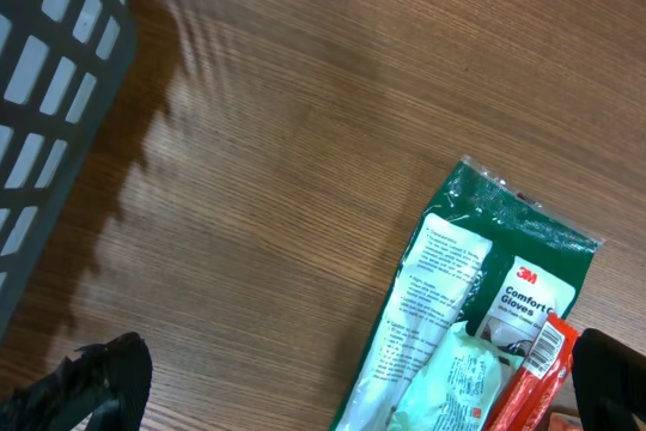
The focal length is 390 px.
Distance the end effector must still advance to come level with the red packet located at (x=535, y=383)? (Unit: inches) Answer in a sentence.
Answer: Only counting the approach direction, the red packet located at (x=535, y=383) is forward of the fingertip plane by 3.8in.
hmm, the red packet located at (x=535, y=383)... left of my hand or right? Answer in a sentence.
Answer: To bring the tool in line with the red packet located at (x=535, y=383), nudge it right.
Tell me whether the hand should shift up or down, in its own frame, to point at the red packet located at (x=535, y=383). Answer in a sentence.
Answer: To aim directly at the red packet located at (x=535, y=383), the end effector must shift, in its own frame, down.
